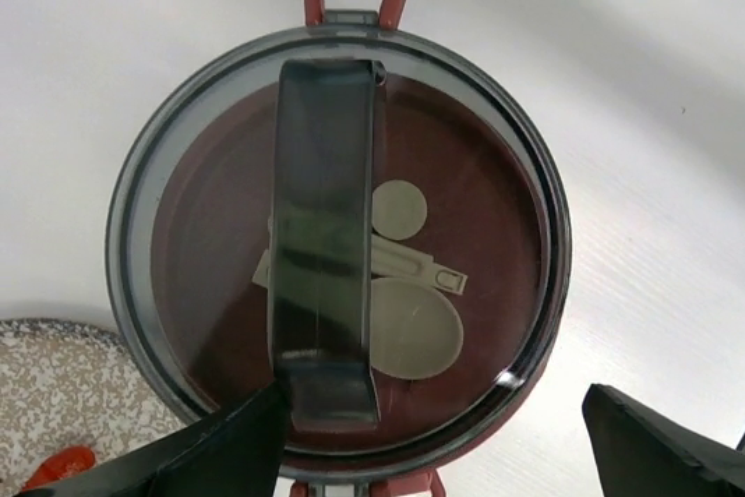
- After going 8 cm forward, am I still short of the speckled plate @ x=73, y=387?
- yes
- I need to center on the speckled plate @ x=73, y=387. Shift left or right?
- Left, as far as I can tell.
